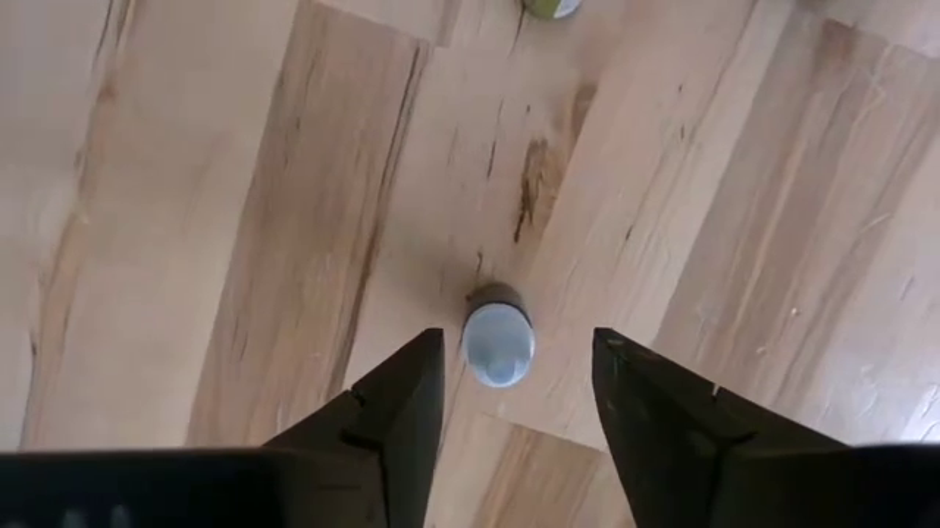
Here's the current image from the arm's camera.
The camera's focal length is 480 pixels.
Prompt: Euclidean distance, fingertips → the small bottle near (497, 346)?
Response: The gap between the jaw tips and the small bottle near (497, 346) is about 0.7 centimeters.

